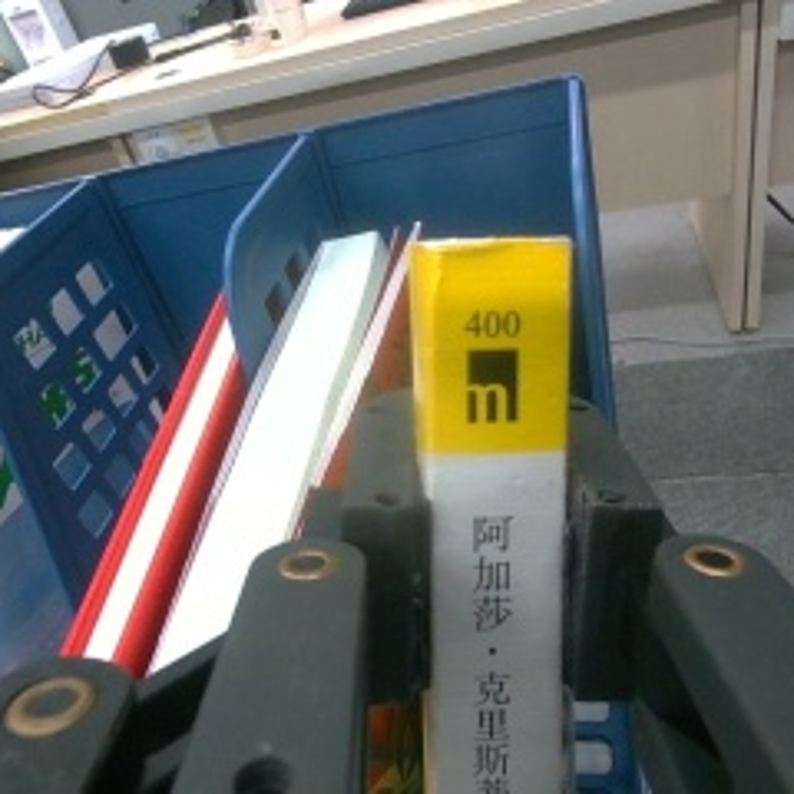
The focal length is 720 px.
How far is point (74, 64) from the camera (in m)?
1.621
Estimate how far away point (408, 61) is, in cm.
128.5
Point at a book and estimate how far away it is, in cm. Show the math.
Position in the image: (491, 289)
Opposite edges: (431, 516), (564, 516)
Size in pixels = 564 - 431 = 133 px
Physical size ≈ 1.5 cm
Distance = focal length * physical size / size in pixels = 720 * 1.5 / 133 = 8.1 cm
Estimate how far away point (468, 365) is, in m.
0.076
